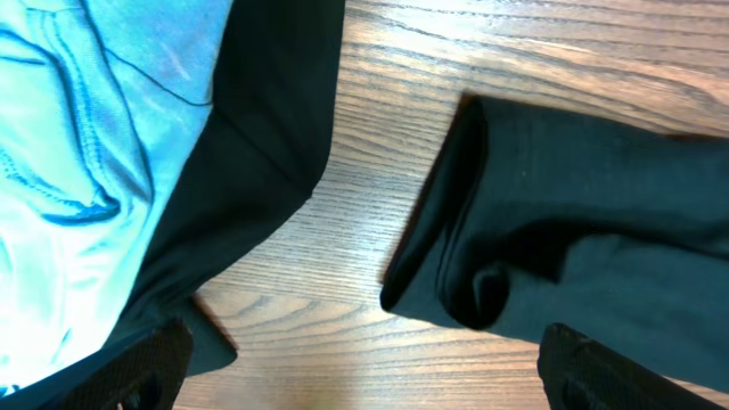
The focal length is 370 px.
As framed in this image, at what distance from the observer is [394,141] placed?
0.596ft

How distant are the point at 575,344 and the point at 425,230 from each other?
11.9cm

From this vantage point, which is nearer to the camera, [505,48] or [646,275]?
[505,48]

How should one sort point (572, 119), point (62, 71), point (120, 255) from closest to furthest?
point (62, 71), point (572, 119), point (120, 255)

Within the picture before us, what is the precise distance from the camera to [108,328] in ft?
0.72

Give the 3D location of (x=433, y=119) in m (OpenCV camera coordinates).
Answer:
(0.032, -0.042, 0.177)

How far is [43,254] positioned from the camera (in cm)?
18.6

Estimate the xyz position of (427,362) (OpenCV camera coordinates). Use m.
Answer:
(0.044, 0.111, 0.262)

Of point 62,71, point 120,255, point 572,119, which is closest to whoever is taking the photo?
point 62,71

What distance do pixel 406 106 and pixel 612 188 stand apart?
10.7cm

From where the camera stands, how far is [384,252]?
0.21m

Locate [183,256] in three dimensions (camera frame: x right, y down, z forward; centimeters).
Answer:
(-9.7, 2.7, 19.7)

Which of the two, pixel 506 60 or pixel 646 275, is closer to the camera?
pixel 506 60

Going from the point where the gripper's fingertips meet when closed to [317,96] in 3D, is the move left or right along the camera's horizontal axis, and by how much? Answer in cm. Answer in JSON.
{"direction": "left", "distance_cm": 2.1}

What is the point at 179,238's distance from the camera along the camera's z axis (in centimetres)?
19.4

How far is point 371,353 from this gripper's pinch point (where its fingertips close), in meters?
0.17

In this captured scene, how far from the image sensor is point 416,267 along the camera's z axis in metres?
0.20

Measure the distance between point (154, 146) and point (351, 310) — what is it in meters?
0.14

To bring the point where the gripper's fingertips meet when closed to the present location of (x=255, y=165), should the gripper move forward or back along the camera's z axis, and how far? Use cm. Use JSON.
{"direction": "forward", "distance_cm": 7.9}

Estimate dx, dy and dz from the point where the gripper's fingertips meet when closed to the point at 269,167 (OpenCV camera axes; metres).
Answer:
(-0.045, -0.052, 0.080)

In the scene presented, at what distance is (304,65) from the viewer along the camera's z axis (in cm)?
15.6

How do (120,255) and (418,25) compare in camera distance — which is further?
(120,255)

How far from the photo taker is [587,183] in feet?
0.57

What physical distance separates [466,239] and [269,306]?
0.13 meters

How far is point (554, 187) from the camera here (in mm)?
172

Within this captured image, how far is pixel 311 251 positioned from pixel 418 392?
0.495 feet

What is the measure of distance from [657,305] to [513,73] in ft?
0.59
